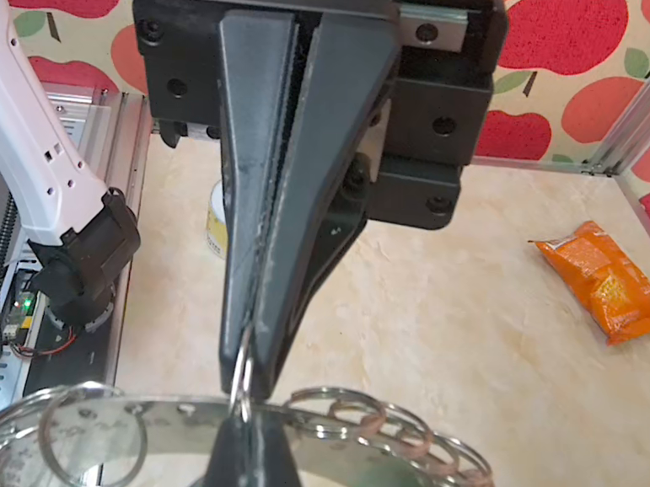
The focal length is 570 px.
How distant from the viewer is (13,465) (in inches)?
4.53

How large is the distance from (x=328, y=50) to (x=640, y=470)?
2.167 ft

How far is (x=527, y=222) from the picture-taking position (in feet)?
2.711

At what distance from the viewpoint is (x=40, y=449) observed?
0.114 meters

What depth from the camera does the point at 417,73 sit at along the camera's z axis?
166 millimetres

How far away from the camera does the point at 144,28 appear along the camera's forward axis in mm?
148

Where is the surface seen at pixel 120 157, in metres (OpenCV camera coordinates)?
(-0.270, -0.107, 0.714)

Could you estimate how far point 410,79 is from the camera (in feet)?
0.541

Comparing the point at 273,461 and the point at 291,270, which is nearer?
the point at 273,461

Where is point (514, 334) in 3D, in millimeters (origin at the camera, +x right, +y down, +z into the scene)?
(210, 88, 719)

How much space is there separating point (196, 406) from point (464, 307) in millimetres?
632

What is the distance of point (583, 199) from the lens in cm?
88.2

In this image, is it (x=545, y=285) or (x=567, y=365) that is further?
(x=545, y=285)

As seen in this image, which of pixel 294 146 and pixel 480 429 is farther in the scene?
pixel 480 429

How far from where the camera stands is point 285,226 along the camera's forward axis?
0.122m

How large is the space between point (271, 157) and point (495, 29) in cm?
7.4

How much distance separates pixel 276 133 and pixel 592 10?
0.772m

